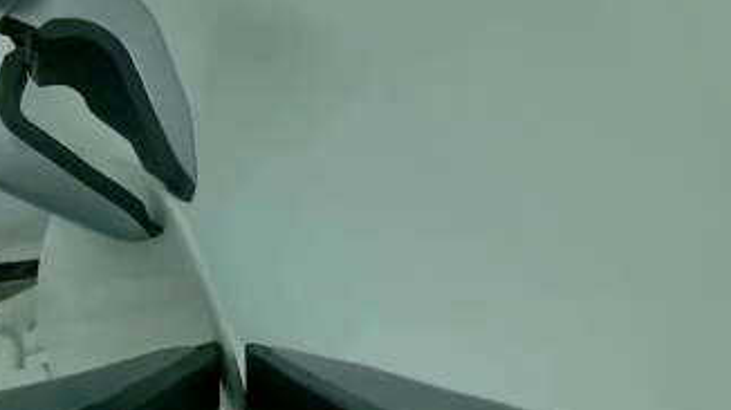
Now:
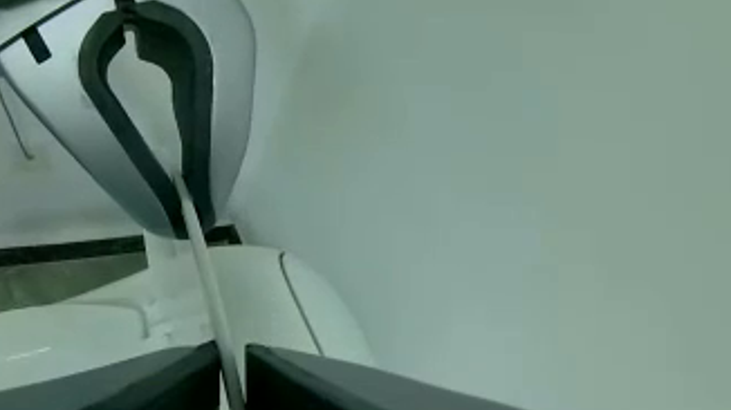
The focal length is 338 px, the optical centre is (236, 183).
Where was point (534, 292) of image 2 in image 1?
[442, 306]
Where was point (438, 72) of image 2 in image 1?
[335, 82]
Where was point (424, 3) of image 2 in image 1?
[323, 12]
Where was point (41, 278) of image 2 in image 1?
out of view
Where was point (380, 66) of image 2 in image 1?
[279, 77]
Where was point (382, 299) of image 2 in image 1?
[289, 319]
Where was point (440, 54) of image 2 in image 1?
[337, 63]
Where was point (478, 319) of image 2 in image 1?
[386, 336]
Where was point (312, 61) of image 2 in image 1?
[216, 75]
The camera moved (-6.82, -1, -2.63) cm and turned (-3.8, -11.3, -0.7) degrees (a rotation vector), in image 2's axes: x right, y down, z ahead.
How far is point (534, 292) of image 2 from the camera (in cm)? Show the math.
Same point in image 1: (442, 306)
Lens distortion: too large to triangulate
Depth by eye ≈ 34.5 cm
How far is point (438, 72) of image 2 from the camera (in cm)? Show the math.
Same point in image 1: (335, 82)
Lens distortion: too large to triangulate
Depth by eye ≈ 46.3 cm
